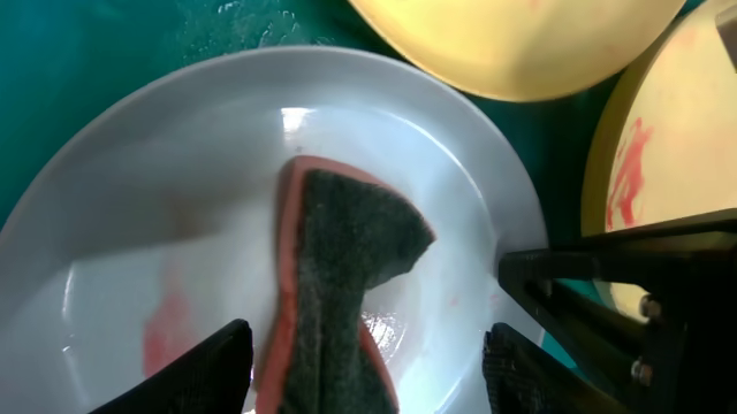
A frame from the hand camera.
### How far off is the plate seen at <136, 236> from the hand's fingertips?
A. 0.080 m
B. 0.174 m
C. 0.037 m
A

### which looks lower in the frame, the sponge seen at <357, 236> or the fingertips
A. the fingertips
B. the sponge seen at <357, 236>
A

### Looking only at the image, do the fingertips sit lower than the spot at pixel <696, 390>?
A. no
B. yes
A

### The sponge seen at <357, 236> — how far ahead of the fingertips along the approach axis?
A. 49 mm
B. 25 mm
B

